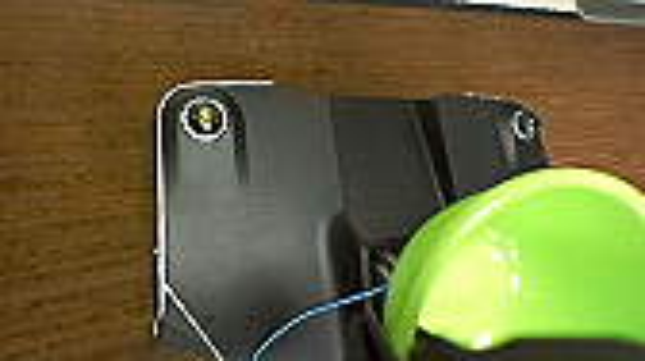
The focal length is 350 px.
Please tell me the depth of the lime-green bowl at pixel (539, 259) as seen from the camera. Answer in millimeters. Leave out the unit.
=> 143
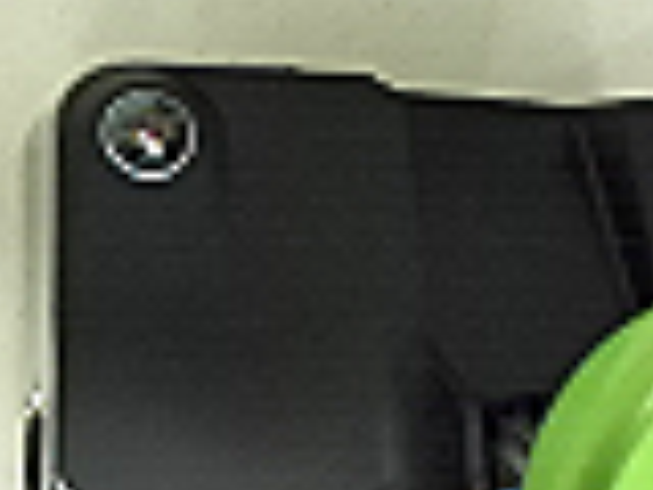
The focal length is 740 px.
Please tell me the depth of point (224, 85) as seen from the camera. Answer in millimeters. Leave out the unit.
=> 485
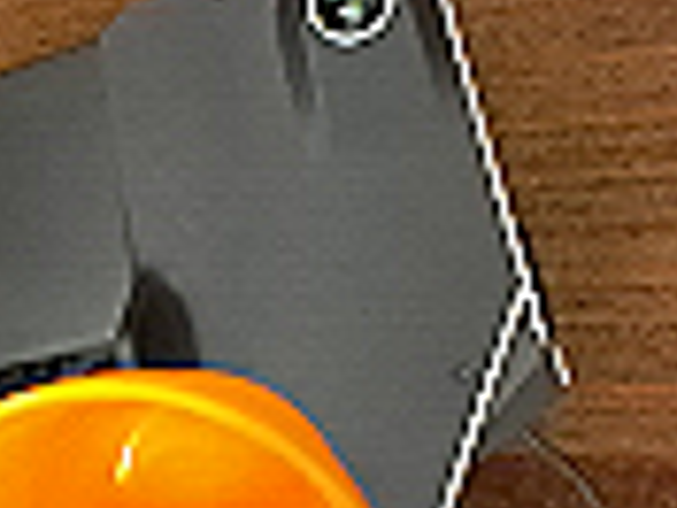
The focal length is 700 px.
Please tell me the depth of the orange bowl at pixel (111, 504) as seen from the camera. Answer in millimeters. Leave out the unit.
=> 145
